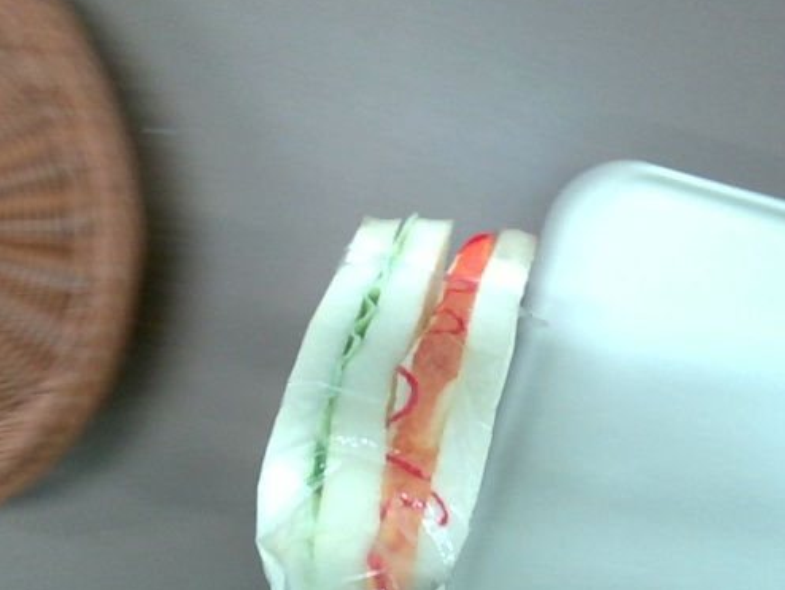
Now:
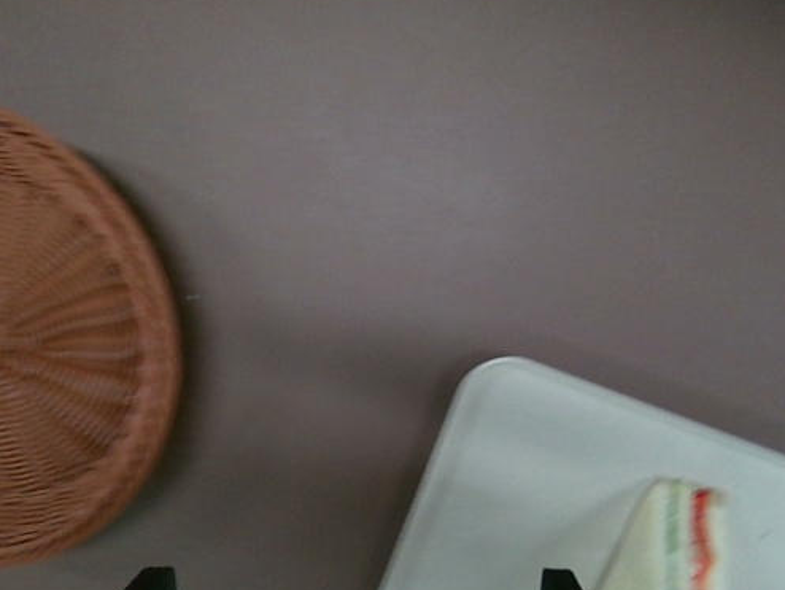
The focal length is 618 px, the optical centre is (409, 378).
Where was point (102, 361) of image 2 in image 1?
[40, 233]
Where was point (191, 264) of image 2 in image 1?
[148, 81]
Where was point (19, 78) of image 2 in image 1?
out of view
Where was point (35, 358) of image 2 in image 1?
out of view
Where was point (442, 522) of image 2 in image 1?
[536, 432]
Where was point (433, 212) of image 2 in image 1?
out of view
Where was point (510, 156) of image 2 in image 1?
out of view
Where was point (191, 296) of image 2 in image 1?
[153, 129]
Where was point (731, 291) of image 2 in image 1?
out of view
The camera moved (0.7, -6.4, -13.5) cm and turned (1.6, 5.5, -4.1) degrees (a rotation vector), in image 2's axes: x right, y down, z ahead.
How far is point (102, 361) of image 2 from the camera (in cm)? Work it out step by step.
Same point in image 1: (40, 233)
Lens distortion: small
With the camera's turn undone = (40, 233) rotated by (-1.6, -5.5, 4.1) degrees = (-31, 213)
Disparity in y = 213 − 361 = -148 px
Pixels from centre = 213 − 378 = -165 px
Depth = (focal length × move down − pixels from centre × move ahead) / disparity = (618 × (-6.4) − (-165) × (-13.5)) / (-148) = (-3955.2 − 2227.5) / (-148) = -6182.7 / (-148) = 41.8 cm
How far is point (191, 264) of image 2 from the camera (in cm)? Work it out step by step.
Same point in image 1: (148, 81)
Lens distortion: small
With the camera's turn undone = (148, 81) rotated by (-1.6, -5.5, 4.1) degrees = (102, 69)
Disparity in y = 69 − 264 = -195 px
Pixels from centre = 69 − 378 = -309 px
Depth = (focal length × move down − pixels from centre × move ahead) / disparity = (618 × (-6.4) − (-309) × (-13.5)) / (-195) = (-3955.2 − 4171.5) / (-195) = -8126.7 / (-195) = 41.7 cm
